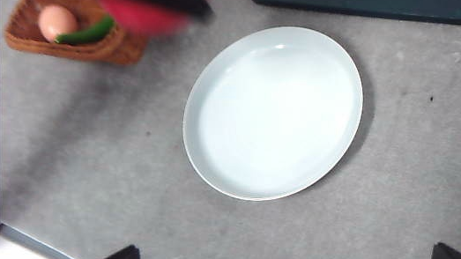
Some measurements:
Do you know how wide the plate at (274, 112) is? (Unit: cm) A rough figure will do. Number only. 19
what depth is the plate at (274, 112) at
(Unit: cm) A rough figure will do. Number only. 40
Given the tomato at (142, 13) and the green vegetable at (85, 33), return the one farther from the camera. green vegetable
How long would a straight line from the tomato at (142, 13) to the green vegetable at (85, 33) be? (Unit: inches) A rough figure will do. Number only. 9
